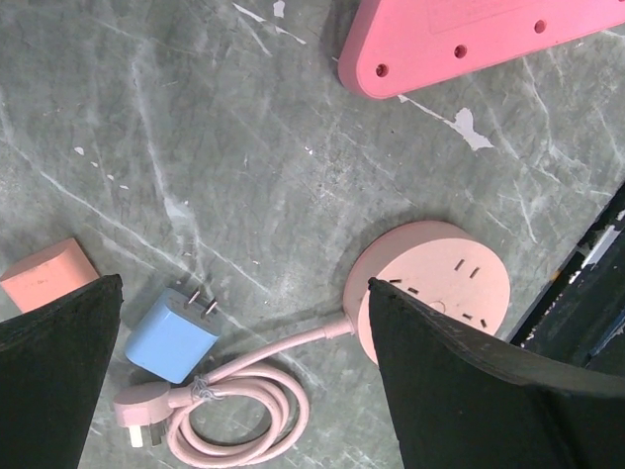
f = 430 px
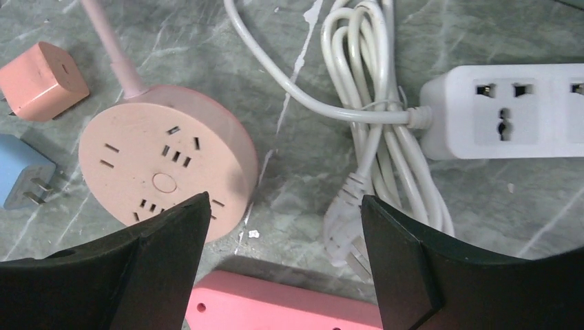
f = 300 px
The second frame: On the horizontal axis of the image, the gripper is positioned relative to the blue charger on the right.
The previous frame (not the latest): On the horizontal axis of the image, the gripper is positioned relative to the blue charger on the right.
